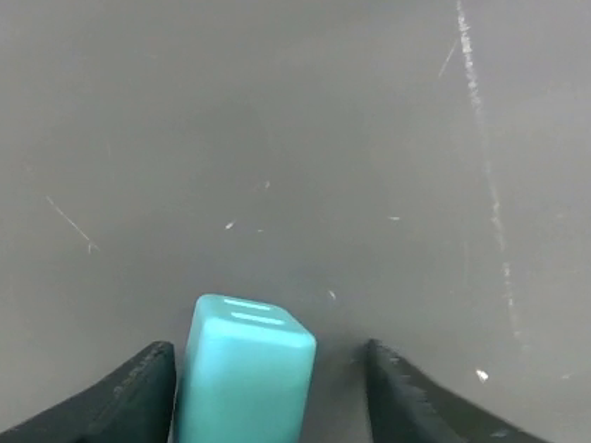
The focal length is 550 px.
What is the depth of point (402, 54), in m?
0.142
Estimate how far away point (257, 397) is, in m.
0.117
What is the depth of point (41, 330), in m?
0.170
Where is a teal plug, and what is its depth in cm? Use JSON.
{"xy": [250, 352], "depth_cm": 11.5}
